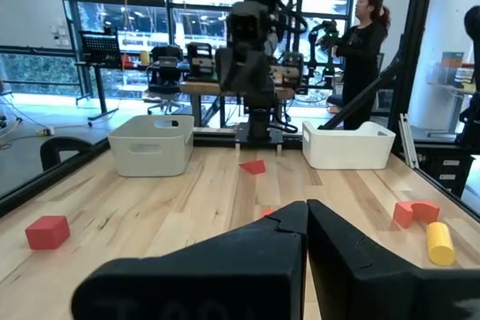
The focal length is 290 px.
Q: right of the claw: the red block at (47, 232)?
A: no
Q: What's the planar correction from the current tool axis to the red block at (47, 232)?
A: left 293 millimetres and down 143 millimetres
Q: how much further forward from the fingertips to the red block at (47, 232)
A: 200 millimetres
